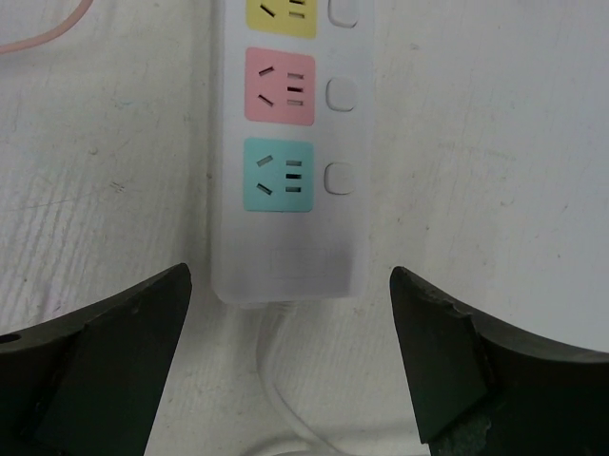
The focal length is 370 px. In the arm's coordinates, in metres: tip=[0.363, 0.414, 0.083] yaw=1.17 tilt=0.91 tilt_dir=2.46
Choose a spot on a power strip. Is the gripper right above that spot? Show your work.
Power strip: pixel (290, 235)
Where the gripper would land: (270, 267)
Error right in the image ≈ 0.010 m
Error up in the image ≈ 0.015 m
Image right, in the arm's axes = (cos(yaw), sin(yaw)) = (cos(1.17), sin(1.17)) = (0.390, 0.921)
Image up, in the arm's axes = (-sin(yaw), cos(yaw)) = (-0.921, 0.390)
Move = error right · image right + error up · image up = 0.010 · (0.390, 0.921) + 0.015 · (-0.921, 0.390) = (-0.010, 0.015) m
New position = tip + move = (0.363, 0.414) + (-0.010, 0.015) = (0.353, 0.429) m
Length of the move = √((-0.010)² + 0.015²) = 0.018 m
Lined up (within 0.02 m)? 0.018 < 0.02, so yes
